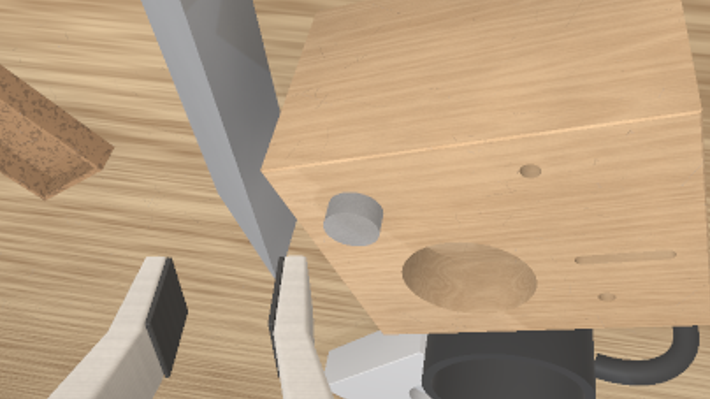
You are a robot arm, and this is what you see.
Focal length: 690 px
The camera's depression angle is 36°.
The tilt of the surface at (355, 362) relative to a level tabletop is 90°.
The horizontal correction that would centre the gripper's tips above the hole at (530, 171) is 6.2 centimeters.
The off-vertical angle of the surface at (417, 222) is 90°.
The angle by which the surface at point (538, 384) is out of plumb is 0°.
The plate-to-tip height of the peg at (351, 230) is 0.7 centimeters.
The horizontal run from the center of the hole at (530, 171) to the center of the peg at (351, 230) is 5.3 centimeters.
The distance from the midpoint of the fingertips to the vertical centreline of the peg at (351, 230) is 4.7 centimeters.
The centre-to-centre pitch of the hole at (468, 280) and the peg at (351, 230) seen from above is 4.7 centimeters.
